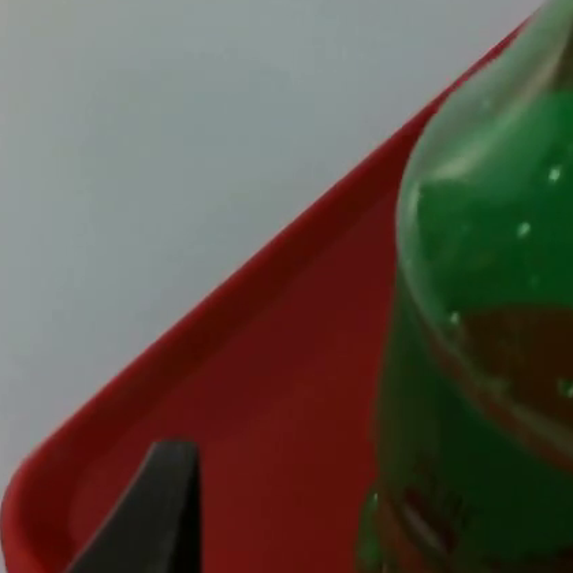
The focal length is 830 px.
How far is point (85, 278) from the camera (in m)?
0.30
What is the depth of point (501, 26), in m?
0.35
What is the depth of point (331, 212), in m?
0.29
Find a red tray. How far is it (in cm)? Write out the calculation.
Pixel: (261, 378)
Edge pixels: (205, 300), (367, 485)
Apparent size = √((367 − 205)² + (485 − 300)²) = 246 px
True size ≈ 7.6 cm
Distance = focal length × true size ÷ apparent size = 830 × 7.6 ÷ 246 = 25.6 cm
